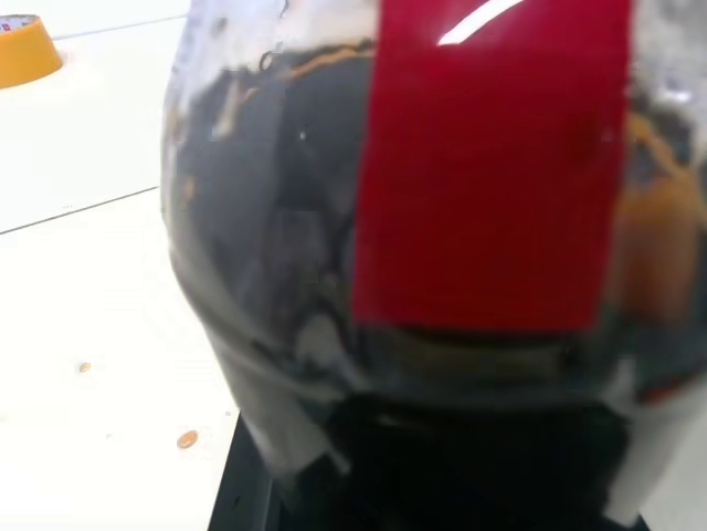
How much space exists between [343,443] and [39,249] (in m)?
0.20

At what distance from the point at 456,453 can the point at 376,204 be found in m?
0.05

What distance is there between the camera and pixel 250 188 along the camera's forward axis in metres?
0.11

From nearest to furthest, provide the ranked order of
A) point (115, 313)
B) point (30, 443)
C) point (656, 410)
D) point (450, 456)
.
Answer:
point (450, 456), point (656, 410), point (30, 443), point (115, 313)

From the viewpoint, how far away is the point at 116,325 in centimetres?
17.0

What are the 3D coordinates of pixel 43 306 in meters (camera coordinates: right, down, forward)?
(-0.130, 0.015, 0.180)

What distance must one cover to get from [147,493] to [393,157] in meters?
0.11

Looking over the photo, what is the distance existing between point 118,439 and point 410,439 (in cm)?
9.9

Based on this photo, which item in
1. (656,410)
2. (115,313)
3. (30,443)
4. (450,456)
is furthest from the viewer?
(115,313)

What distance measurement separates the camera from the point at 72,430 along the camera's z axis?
0.14 m

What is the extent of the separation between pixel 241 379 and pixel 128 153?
0.24 m

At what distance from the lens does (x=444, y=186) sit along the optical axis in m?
0.10

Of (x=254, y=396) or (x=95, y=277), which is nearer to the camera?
(x=254, y=396)

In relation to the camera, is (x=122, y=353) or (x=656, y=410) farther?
(x=122, y=353)

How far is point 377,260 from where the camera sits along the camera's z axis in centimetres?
9.0

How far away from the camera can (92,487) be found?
124 millimetres

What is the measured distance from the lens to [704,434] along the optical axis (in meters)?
0.10

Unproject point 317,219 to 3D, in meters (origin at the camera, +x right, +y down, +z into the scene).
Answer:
(-0.008, -0.011, 0.096)

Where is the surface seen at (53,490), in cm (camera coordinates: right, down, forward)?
(-8.7, 6.4, 12.4)

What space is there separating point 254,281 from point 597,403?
84 mm

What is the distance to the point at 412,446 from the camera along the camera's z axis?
0.280 ft

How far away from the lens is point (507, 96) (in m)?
0.11

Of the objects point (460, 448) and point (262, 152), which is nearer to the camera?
point (460, 448)
